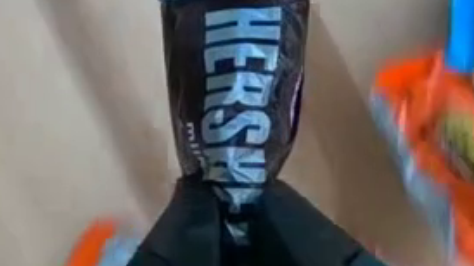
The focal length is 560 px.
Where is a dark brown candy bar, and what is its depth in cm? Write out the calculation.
Position in the image: (234, 0)
Opposite edges: (169, 85), (301, 69)
Size in pixels = √((301 − 169)² + (85 − 69)²) = 133 px
True size ≈ 2.3 cm
Distance from the camera = focal length × true size / size in pixels = 560 × 2.3 / 133 = 9.7 cm
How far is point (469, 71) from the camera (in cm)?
17.7
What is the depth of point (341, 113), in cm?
19.7
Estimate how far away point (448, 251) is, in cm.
19.5
